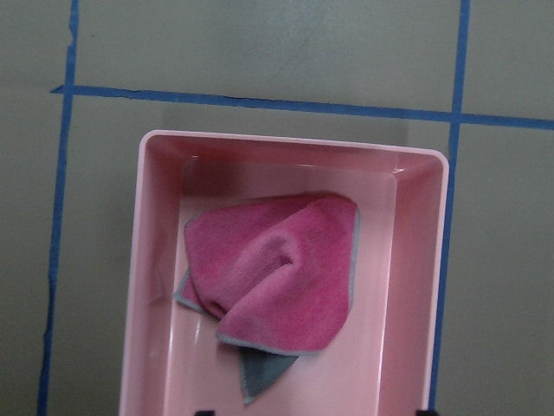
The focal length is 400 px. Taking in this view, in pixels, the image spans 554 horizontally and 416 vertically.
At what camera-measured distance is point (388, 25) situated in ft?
1.37

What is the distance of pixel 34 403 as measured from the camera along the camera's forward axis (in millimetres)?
423

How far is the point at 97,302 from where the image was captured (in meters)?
0.42

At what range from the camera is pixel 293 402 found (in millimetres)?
415

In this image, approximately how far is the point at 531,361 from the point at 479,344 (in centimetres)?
6.0

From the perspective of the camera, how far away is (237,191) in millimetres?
420

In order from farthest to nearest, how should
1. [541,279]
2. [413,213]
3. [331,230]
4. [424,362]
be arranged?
1. [541,279]
2. [331,230]
3. [413,213]
4. [424,362]

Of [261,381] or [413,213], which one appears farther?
[261,381]

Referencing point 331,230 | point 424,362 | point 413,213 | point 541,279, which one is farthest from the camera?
point 541,279

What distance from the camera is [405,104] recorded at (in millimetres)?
419

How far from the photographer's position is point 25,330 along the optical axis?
422mm

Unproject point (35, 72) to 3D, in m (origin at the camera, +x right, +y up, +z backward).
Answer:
(-0.255, 0.141, -0.418)

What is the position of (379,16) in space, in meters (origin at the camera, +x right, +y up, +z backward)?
(0.106, 0.198, -0.418)

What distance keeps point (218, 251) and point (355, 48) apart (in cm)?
25.3

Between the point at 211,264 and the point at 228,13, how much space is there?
26.0 cm

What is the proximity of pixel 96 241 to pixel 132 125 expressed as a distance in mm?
128

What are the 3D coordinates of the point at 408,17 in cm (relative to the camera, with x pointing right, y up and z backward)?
(13.6, 19.7, -41.8)

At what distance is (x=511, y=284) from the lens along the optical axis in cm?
42.1

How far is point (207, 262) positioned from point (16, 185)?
22.0cm

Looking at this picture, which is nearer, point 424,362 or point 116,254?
point 424,362

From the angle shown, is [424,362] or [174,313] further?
[174,313]

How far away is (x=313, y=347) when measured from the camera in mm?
391

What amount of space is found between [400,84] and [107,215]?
0.34 meters
